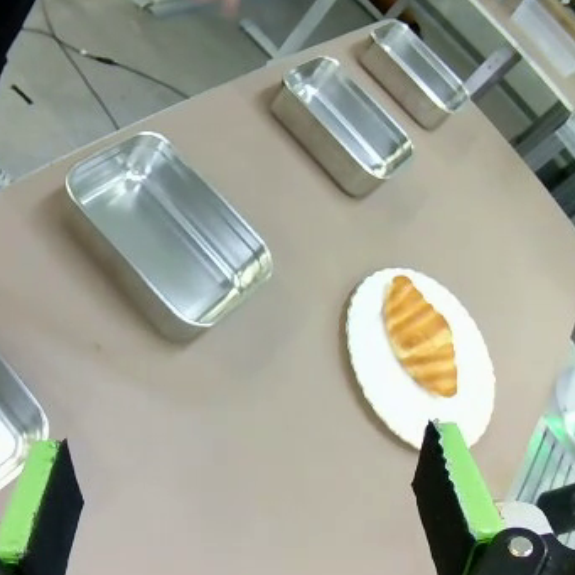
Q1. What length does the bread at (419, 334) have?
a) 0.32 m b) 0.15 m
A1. b

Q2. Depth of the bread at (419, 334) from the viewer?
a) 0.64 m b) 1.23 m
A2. a

